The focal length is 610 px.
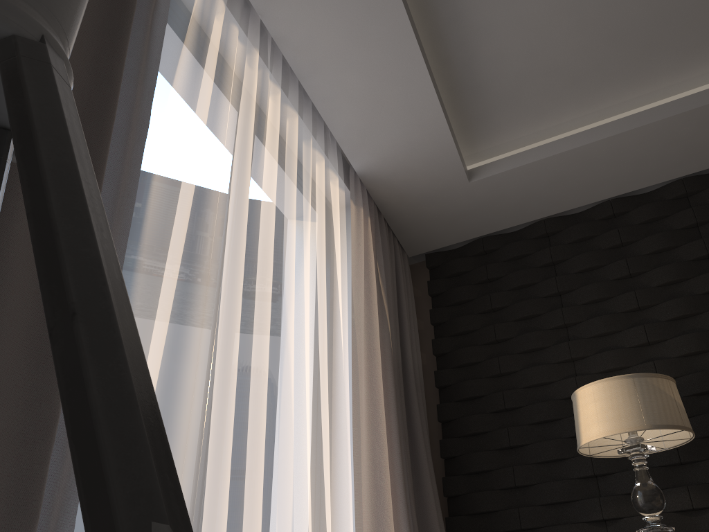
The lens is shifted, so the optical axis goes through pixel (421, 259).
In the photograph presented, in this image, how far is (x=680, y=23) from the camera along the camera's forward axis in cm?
274

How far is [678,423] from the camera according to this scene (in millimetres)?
2331

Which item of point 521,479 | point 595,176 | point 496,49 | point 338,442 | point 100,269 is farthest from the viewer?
point 595,176

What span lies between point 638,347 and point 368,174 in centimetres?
167

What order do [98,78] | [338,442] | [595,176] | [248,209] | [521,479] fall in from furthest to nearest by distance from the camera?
[595,176] → [521,479] → [338,442] → [248,209] → [98,78]

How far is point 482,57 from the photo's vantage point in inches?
112

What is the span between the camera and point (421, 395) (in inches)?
135

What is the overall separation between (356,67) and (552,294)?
1683 mm

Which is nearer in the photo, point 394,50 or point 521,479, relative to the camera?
point 394,50

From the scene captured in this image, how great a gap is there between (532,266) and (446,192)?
690 mm

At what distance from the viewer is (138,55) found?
1485 millimetres

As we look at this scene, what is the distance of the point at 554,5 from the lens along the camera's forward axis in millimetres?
2615

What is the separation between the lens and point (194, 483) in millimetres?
1497

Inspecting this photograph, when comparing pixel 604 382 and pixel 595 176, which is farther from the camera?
pixel 595 176

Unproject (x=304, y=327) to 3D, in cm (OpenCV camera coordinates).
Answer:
(-43, 25, 226)

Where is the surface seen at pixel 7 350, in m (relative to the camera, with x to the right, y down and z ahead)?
(-0.60, 0.13, 0.88)

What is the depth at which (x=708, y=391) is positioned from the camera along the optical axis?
2886 mm

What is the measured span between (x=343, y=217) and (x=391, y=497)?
4.30 ft

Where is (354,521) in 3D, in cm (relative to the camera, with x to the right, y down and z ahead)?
(-29, 112, 262)

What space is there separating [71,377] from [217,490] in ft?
4.74

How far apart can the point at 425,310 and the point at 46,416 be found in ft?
9.93

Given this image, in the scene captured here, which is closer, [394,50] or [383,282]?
[394,50]

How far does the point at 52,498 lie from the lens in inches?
37.9
